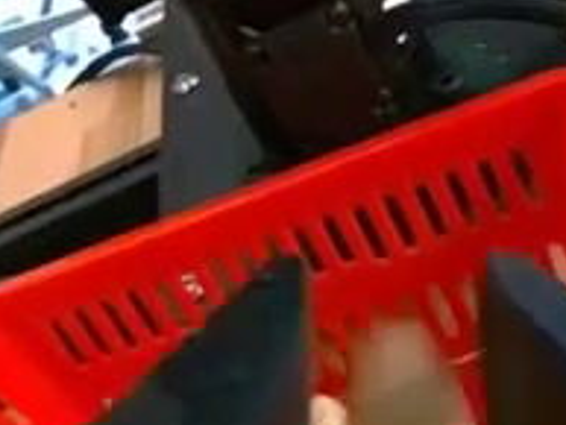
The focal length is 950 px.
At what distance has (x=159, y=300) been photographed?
0.714 feet

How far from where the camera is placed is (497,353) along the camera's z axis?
95 mm

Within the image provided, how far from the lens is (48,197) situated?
0.319 metres

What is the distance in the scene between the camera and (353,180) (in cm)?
19.9

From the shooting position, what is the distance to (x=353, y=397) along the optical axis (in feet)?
0.695

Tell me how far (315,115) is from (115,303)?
0.065m

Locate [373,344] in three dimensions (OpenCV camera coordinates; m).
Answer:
(0.021, 0.029, 0.214)

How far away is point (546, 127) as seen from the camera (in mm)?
189

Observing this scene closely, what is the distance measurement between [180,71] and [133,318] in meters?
0.135

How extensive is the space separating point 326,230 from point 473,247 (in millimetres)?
32

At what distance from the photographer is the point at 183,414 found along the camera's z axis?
0.070 meters

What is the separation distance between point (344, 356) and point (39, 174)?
0.672ft

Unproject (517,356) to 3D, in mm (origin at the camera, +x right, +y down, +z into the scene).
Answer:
(22, 13, 89)

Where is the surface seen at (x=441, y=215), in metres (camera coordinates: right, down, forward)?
(0.035, 0.000, 0.206)

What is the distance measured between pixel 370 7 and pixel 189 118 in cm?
9.2

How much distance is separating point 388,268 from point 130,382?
68mm

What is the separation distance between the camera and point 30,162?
39.6 cm

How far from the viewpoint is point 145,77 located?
403mm
